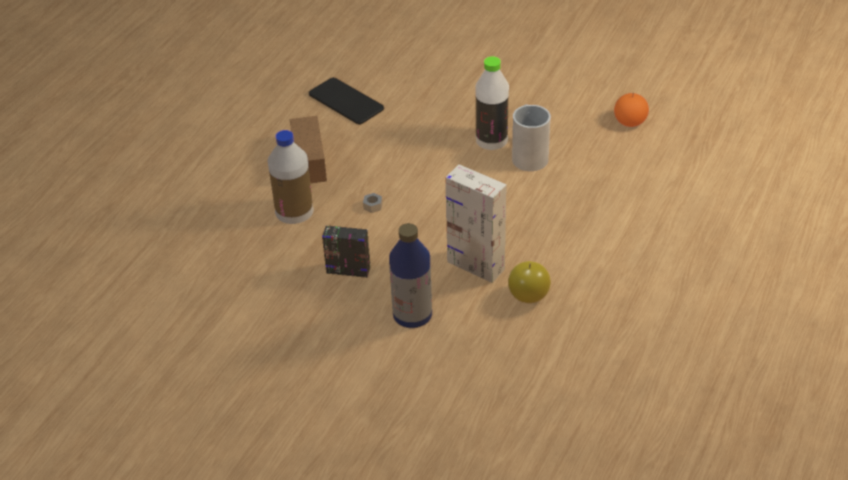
measured depth of the point at 356,269 (m): 2.15
the mug near 531,137 camera depth (m): 2.30
camera-to-phone near 346,100 distance (m): 2.51
the bottle near 410,279 depth value (m): 2.00
estimated depth of the point at 671,305 (m): 2.09
distance the bottle near 410,279 to the mug near 531,137 (m): 0.44
viewer distance to the point at 504,147 (m): 2.41
the point at 403,283 depth from viewpoint (m): 2.01
